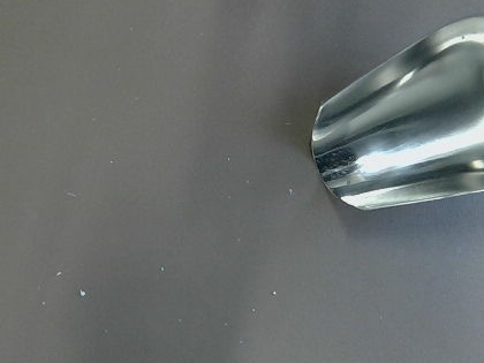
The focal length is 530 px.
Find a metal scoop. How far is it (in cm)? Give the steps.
Position in the image: (474, 108)
Endpoints: (446, 26), (479, 191)
Size in pixels = sqrt((479 - 446)**2 + (191 - 26)**2) = 168 px
Actual size ~ 9.6 cm
Distance = focal length * actual size / size in pixels = 530 * 9.6 / 168 = 30.3 cm
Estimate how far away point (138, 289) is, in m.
0.33
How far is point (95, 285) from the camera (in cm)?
32.7
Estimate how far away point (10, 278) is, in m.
0.33
